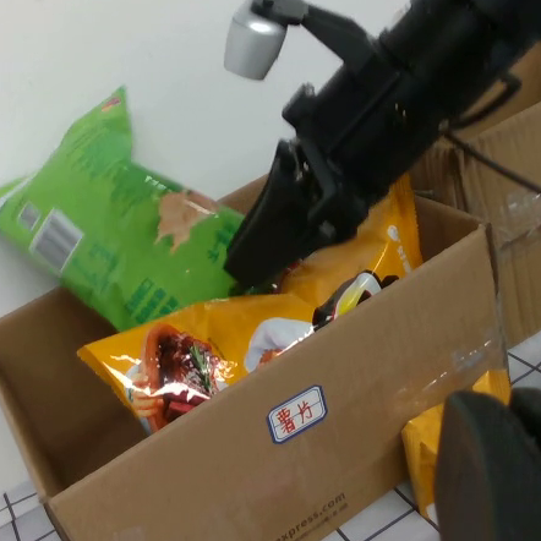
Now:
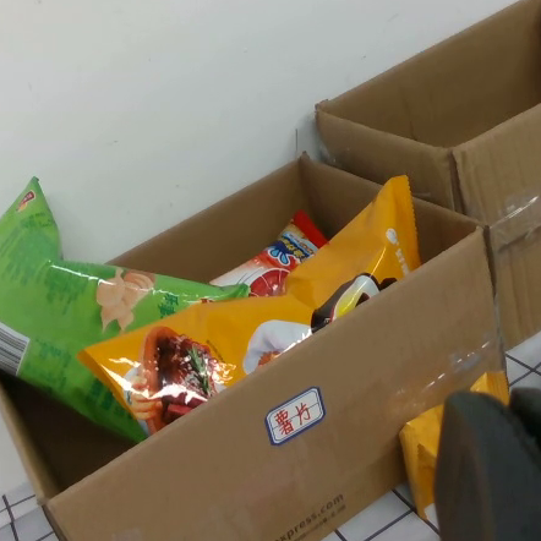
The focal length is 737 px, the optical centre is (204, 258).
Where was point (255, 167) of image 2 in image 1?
[256, 165]
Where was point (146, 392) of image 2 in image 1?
[147, 389]
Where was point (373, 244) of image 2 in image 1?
[375, 241]
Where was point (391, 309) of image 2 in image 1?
[392, 307]
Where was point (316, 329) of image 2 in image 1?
[318, 327]
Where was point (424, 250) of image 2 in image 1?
[425, 247]
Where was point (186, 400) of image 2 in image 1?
[188, 398]
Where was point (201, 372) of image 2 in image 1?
[202, 370]
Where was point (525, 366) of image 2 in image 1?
[527, 364]
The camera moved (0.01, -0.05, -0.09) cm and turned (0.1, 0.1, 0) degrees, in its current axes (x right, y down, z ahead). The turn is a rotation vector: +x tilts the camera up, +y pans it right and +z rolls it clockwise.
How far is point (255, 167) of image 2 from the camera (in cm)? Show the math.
Match in image 1: (256, 165)
Lens distortion: small
Corrected for the turn = (256, 165) rotated by (-0.1, -0.1, 0) degrees = (255, 166)
Disparity in y = 166 − 167 = -1 px, too small to triangulate
Estimated depth ≈ 63.2 cm
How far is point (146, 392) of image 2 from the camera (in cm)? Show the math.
Match in image 1: (147, 389)
Lens distortion: small
Corrected for the turn = (147, 389) rotated by (-0.1, -0.1, 0) degrees = (146, 390)
Disparity in y = 390 − 392 = -2 px, too small to triangulate
Estimated depth ≈ 42.8 cm
